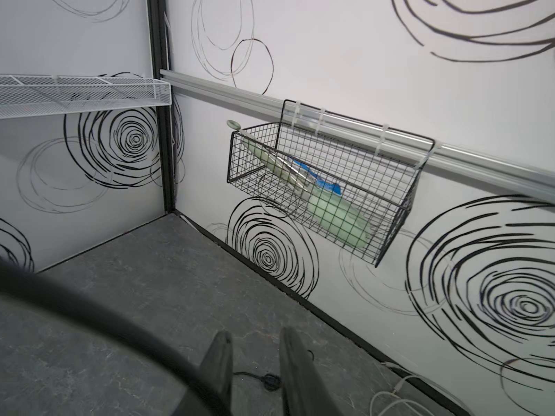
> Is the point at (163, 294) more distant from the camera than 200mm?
Yes.
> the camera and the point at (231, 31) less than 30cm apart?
No.
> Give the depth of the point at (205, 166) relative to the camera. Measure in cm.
The camera is 72.3cm from the point at (205, 166).
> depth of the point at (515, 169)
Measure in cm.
I'd say 33.6cm.
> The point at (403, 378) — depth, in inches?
The point at (403, 378) sits about 20.5in away.
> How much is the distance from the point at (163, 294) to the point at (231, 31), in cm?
The distance is about 59.4cm.
